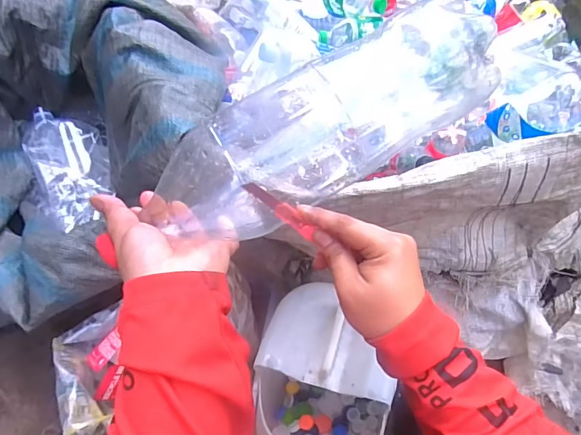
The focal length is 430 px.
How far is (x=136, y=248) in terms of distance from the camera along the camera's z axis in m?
0.302

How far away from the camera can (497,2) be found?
30.76 inches

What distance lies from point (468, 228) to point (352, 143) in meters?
0.387

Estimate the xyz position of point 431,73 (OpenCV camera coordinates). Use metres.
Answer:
(0.124, -0.125, 0.366)

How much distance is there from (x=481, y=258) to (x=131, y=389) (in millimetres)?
620

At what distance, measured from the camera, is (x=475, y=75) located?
0.355 metres

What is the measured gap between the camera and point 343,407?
0.971 meters

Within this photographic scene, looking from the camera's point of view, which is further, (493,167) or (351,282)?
(493,167)

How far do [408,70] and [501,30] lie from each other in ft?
1.960

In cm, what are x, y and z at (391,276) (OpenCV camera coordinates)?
(7.0, 4.0, 28.7)

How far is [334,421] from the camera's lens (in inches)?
37.68

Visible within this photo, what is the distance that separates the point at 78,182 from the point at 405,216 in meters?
0.617

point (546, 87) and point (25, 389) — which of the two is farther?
point (25, 389)

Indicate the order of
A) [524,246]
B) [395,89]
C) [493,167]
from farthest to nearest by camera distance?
[524,246]
[493,167]
[395,89]

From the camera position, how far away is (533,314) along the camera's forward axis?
78.3 centimetres

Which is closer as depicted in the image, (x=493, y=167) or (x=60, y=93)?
(x=493, y=167)

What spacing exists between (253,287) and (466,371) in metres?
0.646

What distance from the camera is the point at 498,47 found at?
81.7 centimetres

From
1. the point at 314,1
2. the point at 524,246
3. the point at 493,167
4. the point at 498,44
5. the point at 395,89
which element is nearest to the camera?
the point at 395,89

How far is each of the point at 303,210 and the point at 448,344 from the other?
0.456 ft

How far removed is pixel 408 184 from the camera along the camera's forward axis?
0.500 m

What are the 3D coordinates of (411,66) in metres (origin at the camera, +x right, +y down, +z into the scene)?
(0.108, -0.132, 0.373)

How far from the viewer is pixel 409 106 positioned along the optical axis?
0.386 meters
